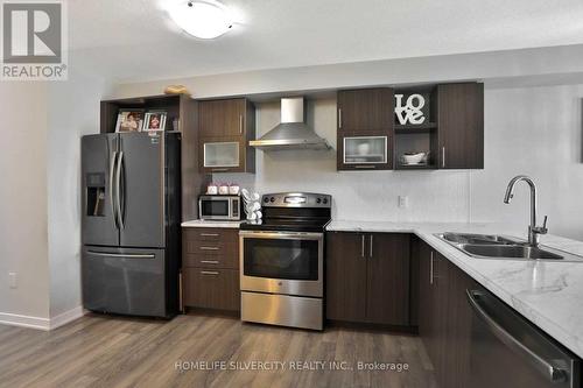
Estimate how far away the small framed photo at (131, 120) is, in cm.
315.2
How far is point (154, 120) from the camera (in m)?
3.100
